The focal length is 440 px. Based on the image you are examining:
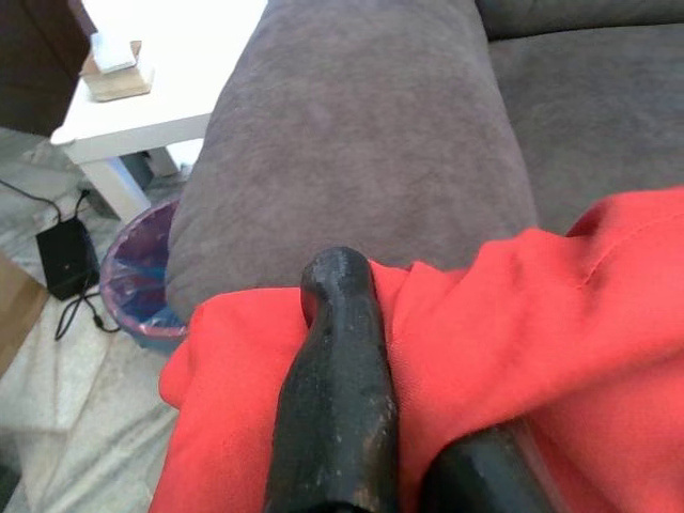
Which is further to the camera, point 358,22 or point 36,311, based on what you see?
point 36,311

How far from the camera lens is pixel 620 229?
74mm

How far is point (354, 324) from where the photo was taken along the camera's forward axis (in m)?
0.07

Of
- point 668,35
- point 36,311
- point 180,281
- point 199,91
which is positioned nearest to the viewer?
point 180,281

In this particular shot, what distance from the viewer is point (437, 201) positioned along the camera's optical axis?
0.27m

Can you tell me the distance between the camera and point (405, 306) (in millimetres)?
78

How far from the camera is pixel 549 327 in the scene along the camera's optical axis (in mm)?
61

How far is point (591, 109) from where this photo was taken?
47.2cm

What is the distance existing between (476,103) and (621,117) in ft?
0.71

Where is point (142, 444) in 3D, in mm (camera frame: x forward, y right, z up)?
(752, -355, -333)

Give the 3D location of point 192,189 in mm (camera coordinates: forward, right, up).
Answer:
(294, -103, 44)

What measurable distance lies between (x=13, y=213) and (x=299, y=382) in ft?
4.51

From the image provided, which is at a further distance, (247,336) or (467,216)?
(467,216)

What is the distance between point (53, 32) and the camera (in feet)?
3.10

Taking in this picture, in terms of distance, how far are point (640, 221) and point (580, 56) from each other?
23.34 inches

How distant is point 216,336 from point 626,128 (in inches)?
19.44

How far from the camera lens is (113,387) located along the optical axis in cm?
82.0

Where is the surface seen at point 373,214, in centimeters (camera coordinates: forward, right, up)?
(25.4, 1.7, 2.4)

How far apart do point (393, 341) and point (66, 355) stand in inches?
39.45

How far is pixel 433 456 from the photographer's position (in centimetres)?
5.5

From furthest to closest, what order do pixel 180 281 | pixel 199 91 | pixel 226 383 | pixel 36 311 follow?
pixel 36 311 > pixel 199 91 > pixel 180 281 > pixel 226 383

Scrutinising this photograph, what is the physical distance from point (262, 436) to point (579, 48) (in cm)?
65.7

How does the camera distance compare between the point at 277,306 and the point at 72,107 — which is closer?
the point at 277,306
